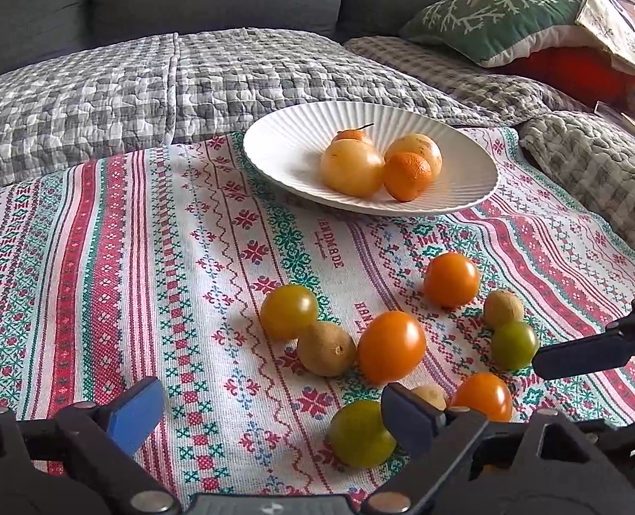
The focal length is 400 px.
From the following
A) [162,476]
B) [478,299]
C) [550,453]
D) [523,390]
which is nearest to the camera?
[550,453]

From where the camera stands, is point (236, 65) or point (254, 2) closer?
point (236, 65)

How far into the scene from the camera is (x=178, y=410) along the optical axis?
164mm

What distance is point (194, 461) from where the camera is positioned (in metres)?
0.147

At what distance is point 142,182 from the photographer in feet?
1.060

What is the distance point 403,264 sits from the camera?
26.5 centimetres

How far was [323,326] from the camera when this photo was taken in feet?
0.634

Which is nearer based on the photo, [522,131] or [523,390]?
[523,390]

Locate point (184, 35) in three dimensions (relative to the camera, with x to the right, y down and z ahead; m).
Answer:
(-0.256, -0.463, 0.705)

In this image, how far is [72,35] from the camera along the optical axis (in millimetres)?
668

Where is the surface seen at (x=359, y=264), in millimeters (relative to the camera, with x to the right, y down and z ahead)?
(27, 5, 262)

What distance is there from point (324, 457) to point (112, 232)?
0.219 metres

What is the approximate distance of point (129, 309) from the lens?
20.7cm

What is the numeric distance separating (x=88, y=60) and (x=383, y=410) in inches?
28.49

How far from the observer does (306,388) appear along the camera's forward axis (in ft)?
0.620

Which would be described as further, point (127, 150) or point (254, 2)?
point (254, 2)

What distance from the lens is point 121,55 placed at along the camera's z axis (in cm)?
57.4

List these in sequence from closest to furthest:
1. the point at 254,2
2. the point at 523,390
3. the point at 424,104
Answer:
the point at 523,390 < the point at 424,104 < the point at 254,2

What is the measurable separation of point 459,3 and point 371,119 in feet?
1.398

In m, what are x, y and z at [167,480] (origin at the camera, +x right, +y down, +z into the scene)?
(-0.060, 0.091, 0.138)

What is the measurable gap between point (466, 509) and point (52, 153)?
1.385 feet

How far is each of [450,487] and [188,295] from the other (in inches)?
7.45

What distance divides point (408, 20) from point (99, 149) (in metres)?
0.801
